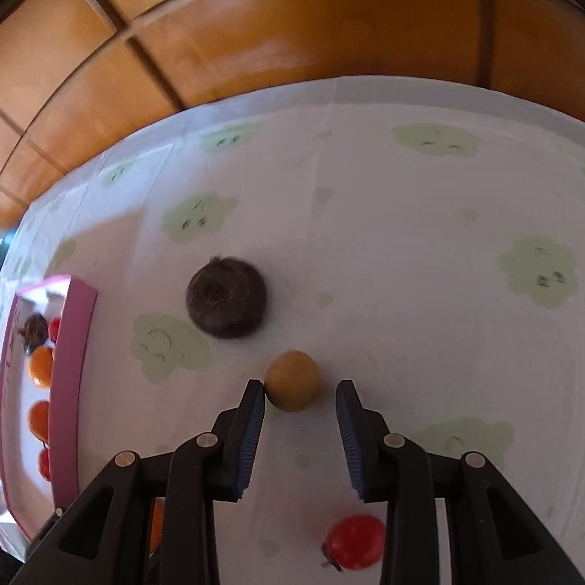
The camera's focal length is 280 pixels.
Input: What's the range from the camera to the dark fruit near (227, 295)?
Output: About 13.3 cm.
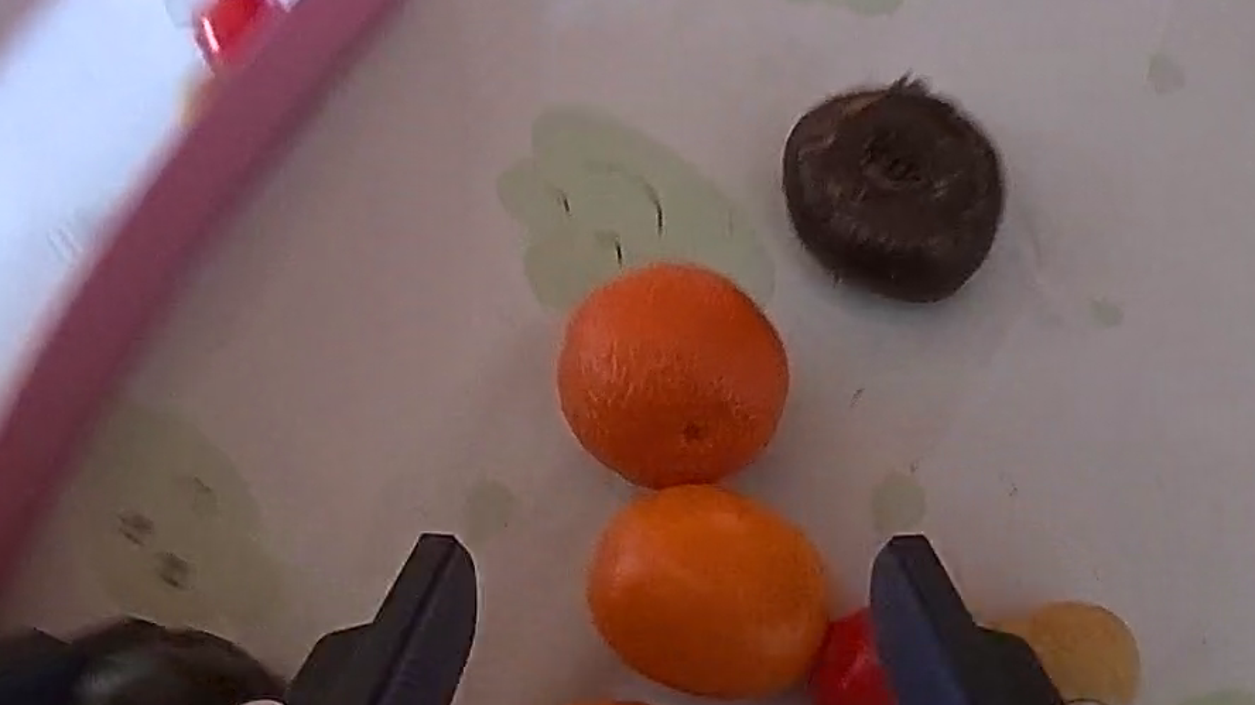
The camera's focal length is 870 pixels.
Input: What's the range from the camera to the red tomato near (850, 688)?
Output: About 12.6 cm.
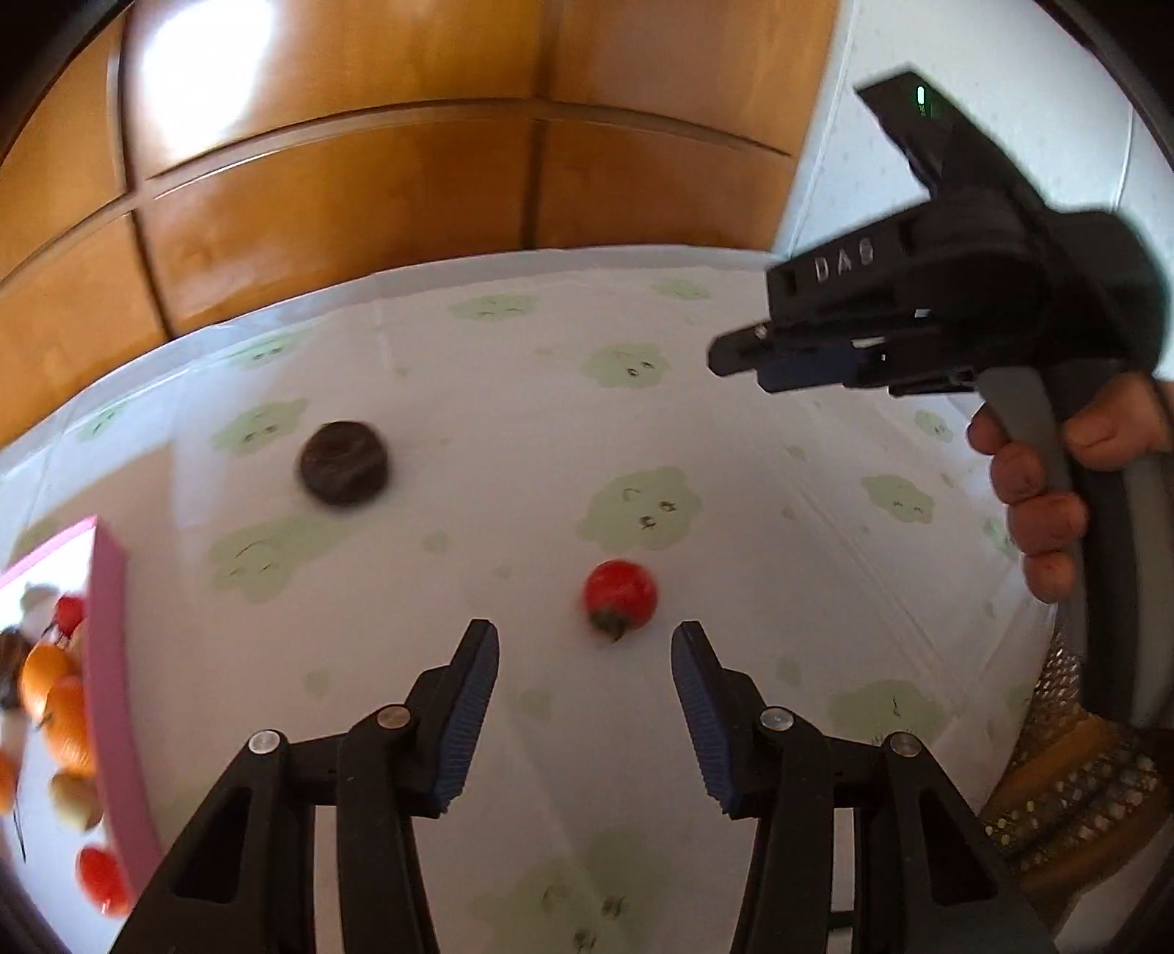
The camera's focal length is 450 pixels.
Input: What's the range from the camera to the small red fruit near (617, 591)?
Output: About 15.9 cm.
